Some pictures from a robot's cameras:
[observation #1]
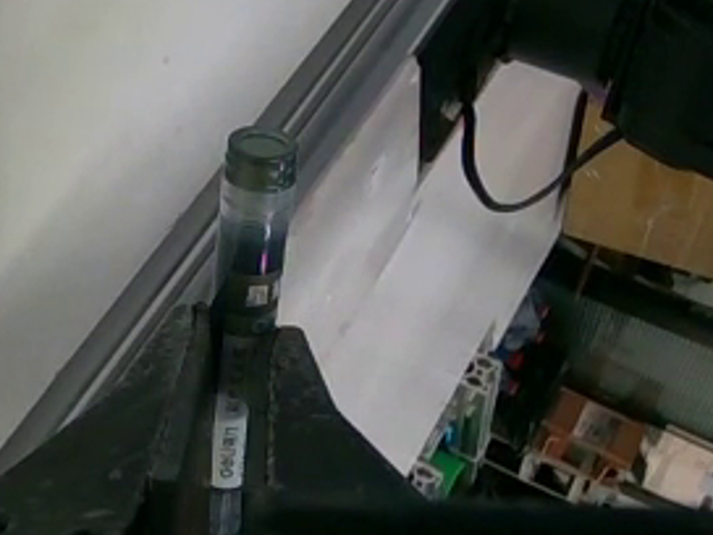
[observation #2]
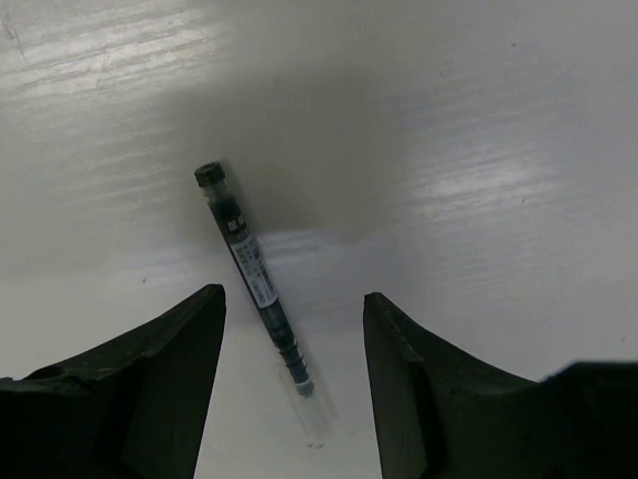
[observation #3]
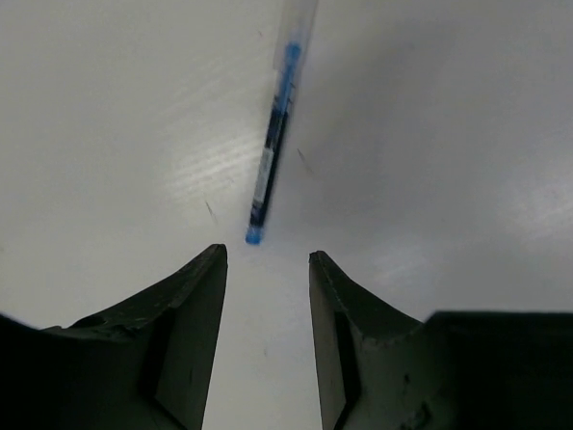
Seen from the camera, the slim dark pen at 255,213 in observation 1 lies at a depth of 132 mm.
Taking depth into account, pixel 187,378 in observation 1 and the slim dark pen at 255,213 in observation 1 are 27 mm apart.
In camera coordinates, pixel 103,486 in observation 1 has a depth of 84 mm.
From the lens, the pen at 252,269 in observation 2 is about 163 mm away.
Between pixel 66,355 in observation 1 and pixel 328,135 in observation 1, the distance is 155 mm.
